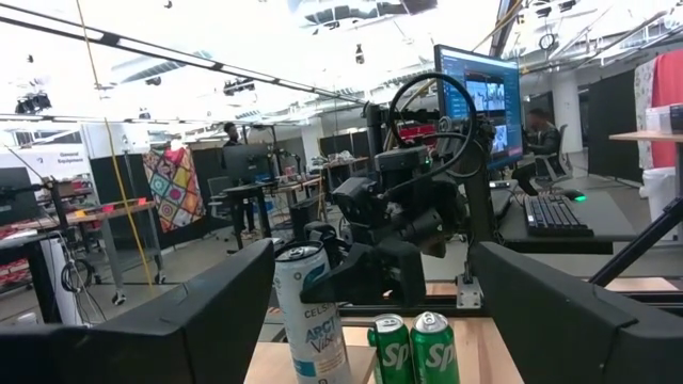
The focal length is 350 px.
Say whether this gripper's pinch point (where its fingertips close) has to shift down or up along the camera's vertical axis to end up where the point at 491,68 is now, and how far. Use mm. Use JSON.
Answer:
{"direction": "up", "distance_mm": 483}

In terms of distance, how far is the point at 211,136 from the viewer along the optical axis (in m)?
5.563

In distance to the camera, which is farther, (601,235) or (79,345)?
(601,235)

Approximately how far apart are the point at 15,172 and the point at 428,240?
334.8 cm

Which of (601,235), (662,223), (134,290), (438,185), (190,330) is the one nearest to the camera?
(190,330)

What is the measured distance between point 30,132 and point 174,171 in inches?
70.88

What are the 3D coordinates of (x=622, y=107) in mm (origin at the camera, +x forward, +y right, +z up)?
(4387, 3571, 1129)

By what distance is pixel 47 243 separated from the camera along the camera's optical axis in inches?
104.43

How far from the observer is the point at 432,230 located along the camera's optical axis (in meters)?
0.414

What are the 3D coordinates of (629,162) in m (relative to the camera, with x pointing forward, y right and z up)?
(4.345, 3.618, 0.413)

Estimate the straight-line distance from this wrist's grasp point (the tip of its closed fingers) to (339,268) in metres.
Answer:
0.231

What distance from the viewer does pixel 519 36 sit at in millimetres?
4794

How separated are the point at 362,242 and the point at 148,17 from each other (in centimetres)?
411.1

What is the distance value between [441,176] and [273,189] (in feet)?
14.439

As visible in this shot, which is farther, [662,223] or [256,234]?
[256,234]

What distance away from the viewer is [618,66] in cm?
485.7

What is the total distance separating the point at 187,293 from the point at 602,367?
7.9 cm

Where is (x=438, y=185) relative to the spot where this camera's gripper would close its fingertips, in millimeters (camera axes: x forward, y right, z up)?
(323, 107, 32)

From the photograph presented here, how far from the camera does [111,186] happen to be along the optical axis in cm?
454.8

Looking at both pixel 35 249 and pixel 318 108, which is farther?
pixel 318 108

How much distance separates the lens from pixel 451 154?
0.556m

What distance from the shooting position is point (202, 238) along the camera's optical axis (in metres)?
5.505

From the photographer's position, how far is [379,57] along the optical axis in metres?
5.235

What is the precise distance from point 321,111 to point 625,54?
14.628ft

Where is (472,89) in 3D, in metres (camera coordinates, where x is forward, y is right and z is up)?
(1.148, 0.426, 0.354)

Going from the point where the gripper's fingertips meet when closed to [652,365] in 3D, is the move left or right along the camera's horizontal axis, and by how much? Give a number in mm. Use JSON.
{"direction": "right", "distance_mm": 37}

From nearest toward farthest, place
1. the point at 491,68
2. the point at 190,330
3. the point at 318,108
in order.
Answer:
the point at 190,330, the point at 491,68, the point at 318,108
